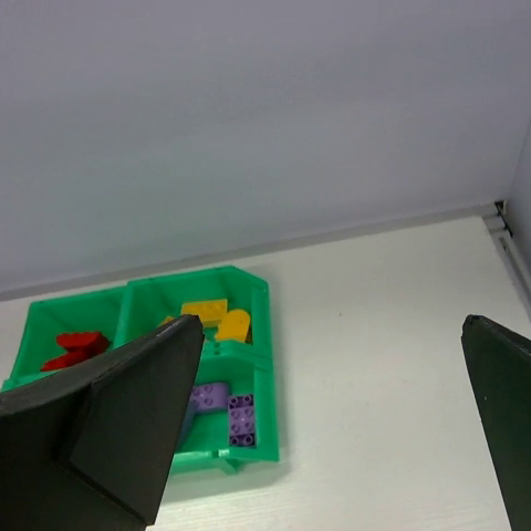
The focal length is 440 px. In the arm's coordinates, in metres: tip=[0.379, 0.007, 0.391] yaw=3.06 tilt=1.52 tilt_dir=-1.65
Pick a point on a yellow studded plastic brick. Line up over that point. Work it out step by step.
Yellow studded plastic brick: pixel (236, 323)
Spot straight below the gripper: (372, 511)
Offset right in the picture ≈ -0.164 m
Offset up in the picture ≈ 0.215 m
Picture right, in the arm's axes = (cos(yaw), sin(yaw)) = (cos(3.06), sin(3.06)) = (-0.997, 0.082)
Picture up, in the arm's axes = (-sin(yaw), cos(yaw)) = (-0.082, -0.997)
Move = offset right · picture right + offset up · picture up = -0.164 · (-0.997, 0.082) + 0.215 · (-0.082, -0.997) = (0.146, -0.228) m
Target = tip + move = (0.379, 0.007) + (0.146, -0.228) = (0.525, -0.221) m
Distance to move = √(0.146² + (-0.228)²) = 0.271 m
Lined up to begin with (within 0.02 m)? 0.271 ≥ 0.02, so no
